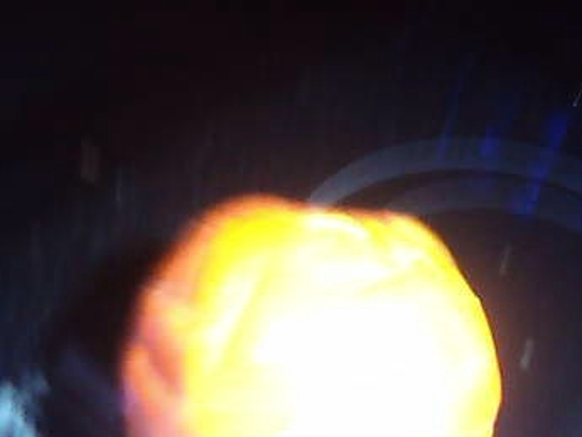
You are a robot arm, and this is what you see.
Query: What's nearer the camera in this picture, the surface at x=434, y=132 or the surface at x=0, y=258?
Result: surface at x=0, y=258
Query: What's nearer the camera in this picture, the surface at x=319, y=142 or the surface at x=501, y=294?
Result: surface at x=501, y=294
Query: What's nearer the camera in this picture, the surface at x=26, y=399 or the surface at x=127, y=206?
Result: surface at x=26, y=399
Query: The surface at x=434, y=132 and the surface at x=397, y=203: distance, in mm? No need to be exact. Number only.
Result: 40
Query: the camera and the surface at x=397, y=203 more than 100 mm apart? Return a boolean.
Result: true
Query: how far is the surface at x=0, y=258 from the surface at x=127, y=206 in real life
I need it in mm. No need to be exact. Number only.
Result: 39
